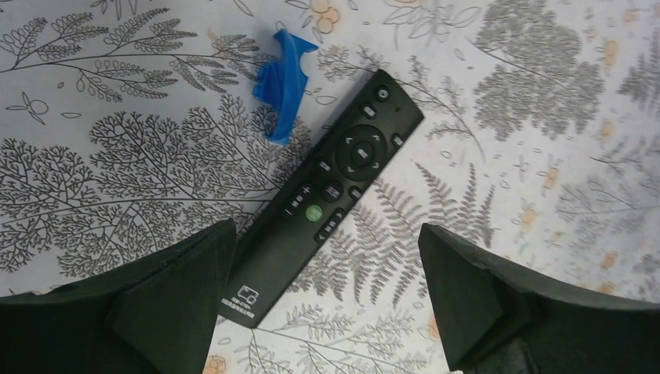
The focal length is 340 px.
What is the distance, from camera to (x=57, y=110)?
5.38 inches

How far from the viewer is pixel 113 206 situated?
153 mm

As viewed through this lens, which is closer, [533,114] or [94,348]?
[94,348]

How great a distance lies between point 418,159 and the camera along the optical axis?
0.673ft

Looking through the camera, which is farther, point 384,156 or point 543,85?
point 543,85

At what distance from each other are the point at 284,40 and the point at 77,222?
0.12 meters

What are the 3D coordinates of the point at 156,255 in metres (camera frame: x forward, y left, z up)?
(0.103, 0.054, -0.020)

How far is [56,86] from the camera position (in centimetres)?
13.4

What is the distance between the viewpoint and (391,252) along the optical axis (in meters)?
0.22

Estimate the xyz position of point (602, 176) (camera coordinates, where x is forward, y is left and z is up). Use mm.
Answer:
(274, -224, 12)

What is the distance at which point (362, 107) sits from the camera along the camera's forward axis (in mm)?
169

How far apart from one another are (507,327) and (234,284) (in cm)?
13.0

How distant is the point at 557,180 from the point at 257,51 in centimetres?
23.9

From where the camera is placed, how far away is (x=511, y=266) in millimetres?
94

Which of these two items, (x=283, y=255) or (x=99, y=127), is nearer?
(x=99, y=127)

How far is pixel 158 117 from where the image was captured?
0.15 metres

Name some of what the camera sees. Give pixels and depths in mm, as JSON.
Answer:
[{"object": "remote control", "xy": [335, 183], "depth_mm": 173}]
